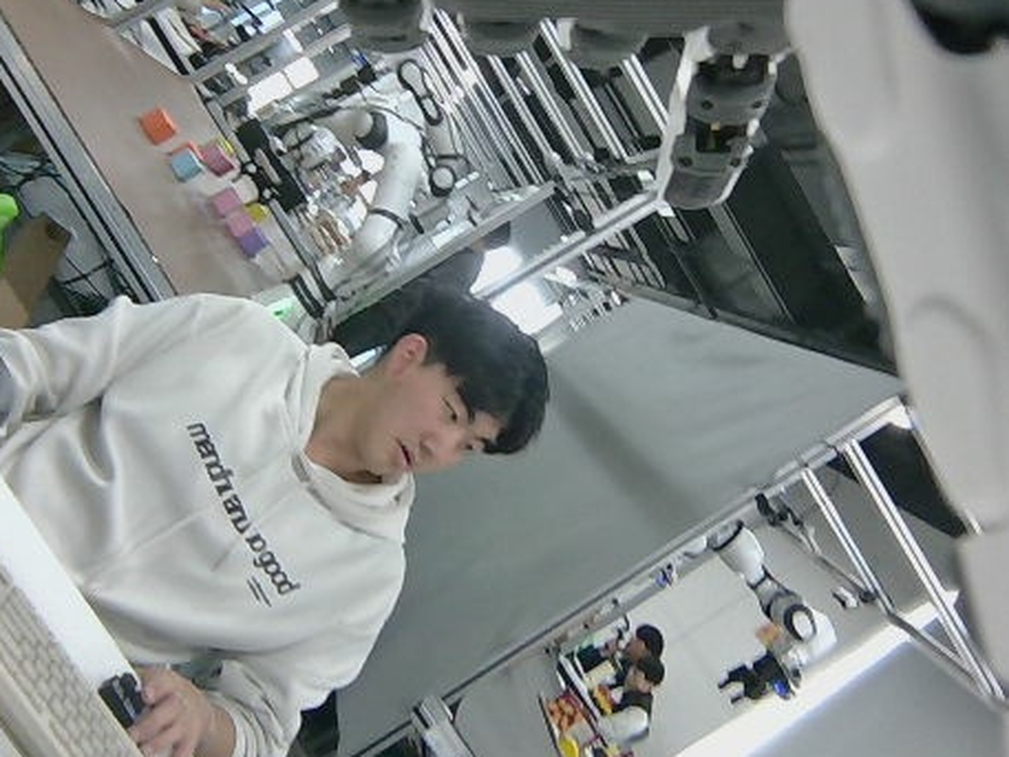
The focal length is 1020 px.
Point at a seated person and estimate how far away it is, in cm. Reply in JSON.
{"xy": [243, 517], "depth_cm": 127.4}
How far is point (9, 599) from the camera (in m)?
0.808
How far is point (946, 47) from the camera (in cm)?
7.5
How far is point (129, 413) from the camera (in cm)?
126.1
